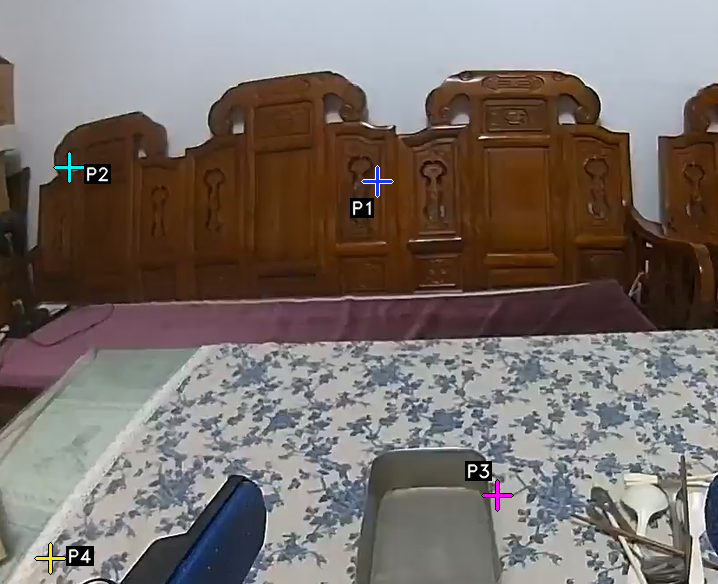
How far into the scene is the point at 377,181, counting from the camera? 1.62 metres
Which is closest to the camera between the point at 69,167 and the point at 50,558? the point at 50,558
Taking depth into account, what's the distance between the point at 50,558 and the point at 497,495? 0.53 metres
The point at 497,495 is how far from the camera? 0.56 metres
